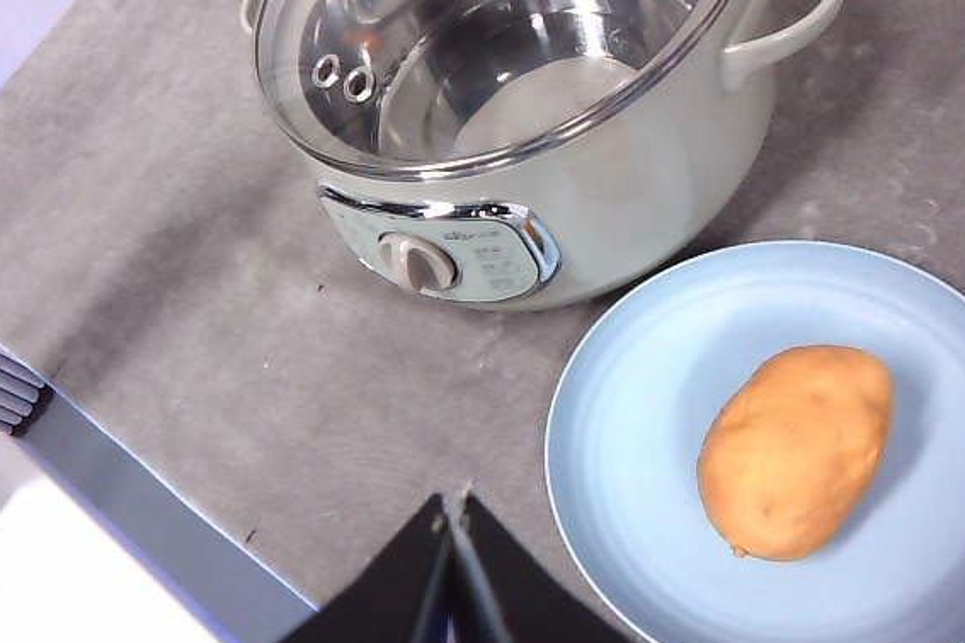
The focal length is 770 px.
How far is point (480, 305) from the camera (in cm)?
39.8
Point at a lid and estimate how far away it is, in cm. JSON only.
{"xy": [407, 70], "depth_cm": 45.8}
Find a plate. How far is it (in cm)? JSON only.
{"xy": [884, 604], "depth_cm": 30.9}
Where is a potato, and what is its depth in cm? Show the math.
Pixel: (792, 448)
Opposite edges: (727, 540), (865, 353)
Apparent size = √((865 - 727)² + (540 - 353)²) = 232 px
Real size ≈ 9.2 cm
Distance from the camera = focal length · real size / apparent size = 770 · 9.2 / 232 = 30.5 cm
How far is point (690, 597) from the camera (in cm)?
33.5
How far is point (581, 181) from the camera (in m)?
0.318
